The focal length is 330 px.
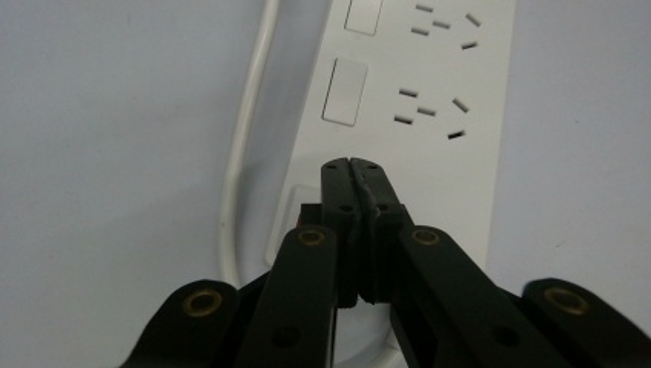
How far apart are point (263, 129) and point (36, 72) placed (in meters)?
0.11

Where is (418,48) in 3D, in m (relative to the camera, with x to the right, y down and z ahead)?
(0.041, -0.061, 0.148)

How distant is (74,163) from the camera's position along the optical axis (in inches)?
5.91

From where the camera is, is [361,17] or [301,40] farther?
[301,40]

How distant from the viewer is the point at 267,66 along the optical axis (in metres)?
0.17

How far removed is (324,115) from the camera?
0.14 meters

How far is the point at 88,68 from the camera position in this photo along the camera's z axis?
0.523 ft

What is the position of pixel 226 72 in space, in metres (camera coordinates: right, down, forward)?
(-0.049, -0.055, 0.165)

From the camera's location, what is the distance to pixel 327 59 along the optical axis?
0.14 metres

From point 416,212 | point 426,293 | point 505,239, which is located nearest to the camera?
point 426,293

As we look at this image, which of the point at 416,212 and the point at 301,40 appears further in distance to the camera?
the point at 301,40

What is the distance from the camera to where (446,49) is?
149 millimetres

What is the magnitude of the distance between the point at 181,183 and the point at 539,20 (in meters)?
0.21

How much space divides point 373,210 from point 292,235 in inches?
0.79

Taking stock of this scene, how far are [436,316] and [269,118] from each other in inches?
4.99

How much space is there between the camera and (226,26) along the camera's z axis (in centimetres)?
17.0

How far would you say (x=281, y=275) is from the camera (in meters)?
0.06
